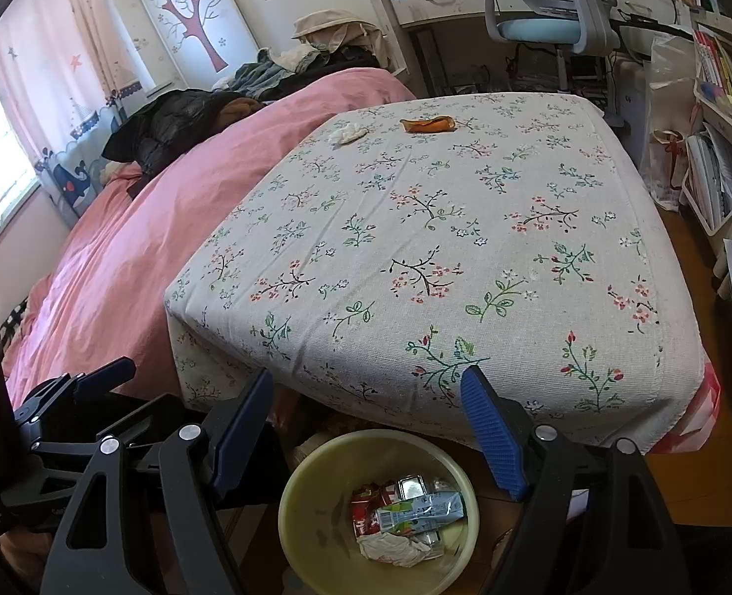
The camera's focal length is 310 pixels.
- camera proximity point (277, 360) vs point (219, 103): point (277, 360)
- camera proximity point (598, 117) vs point (321, 304): point (321, 304)
- camera proximity point (424, 296) vs point (125, 282): point (424, 296)
- estimated 3D distance, point (219, 103) to point (277, 360): 105 cm
